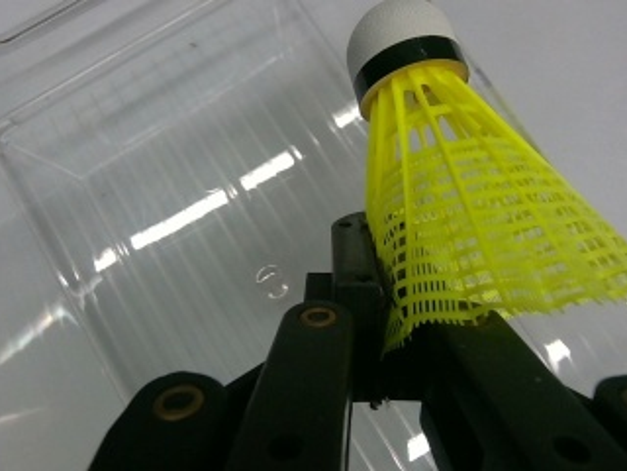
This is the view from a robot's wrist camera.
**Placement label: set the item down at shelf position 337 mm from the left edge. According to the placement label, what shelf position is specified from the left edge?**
The label specifies a position of 337 mm from the left edge.

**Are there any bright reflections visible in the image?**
Yes, several bright glare streaks.

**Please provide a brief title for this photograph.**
Gripper with Shuttlecock over Clear Container

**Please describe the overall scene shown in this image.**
A black robotic gripper extends from the bottom of the view, with a yellow shuttlecock at its jaws. Beneath it is a clear, ridged plastic container resting on a pale surface. The shuttlecock has a white cork-like base with a dark band.

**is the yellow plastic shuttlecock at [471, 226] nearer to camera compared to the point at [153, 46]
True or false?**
true

